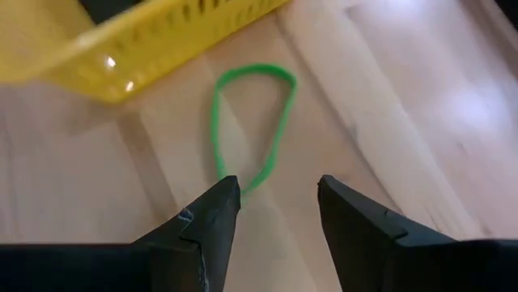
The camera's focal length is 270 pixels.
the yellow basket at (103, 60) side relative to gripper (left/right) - left
